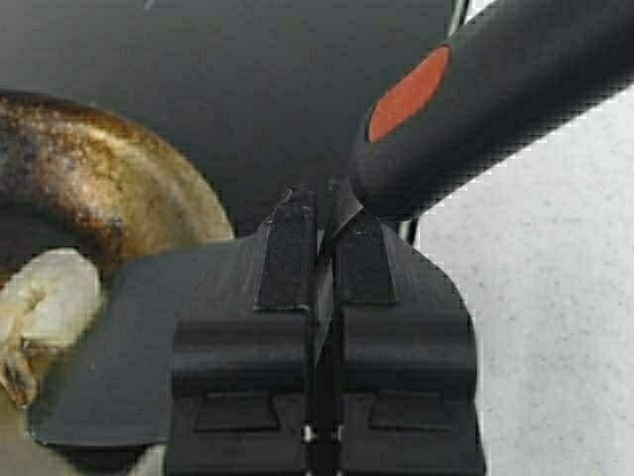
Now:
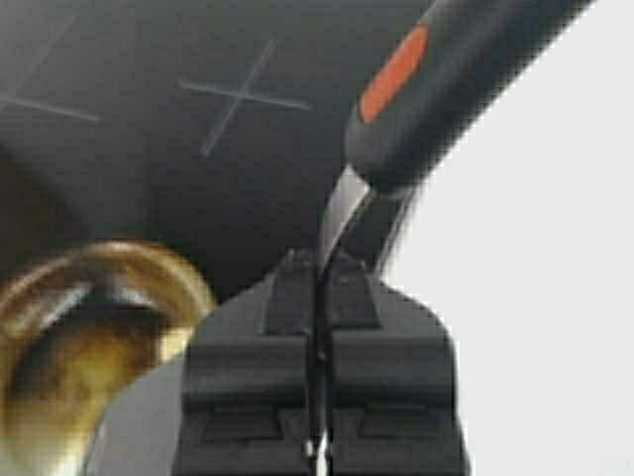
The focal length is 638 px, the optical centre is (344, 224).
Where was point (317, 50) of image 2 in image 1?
out of view
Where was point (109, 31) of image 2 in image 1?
out of view
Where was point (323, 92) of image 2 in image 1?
out of view
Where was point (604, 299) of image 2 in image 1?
out of view
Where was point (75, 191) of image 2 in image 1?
out of view
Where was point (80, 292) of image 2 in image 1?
out of view
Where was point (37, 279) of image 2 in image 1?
out of view
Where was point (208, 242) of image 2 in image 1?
[156, 71]
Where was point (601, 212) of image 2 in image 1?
out of view
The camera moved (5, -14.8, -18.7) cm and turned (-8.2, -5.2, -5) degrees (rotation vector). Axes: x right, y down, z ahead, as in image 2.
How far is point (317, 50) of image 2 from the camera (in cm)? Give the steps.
In image 1: out of view, so can't triangulate
Estimated depth ≈ 59.3 cm
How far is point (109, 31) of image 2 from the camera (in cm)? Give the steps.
In image 1: out of view, so can't triangulate
Estimated depth ≈ 67.1 cm
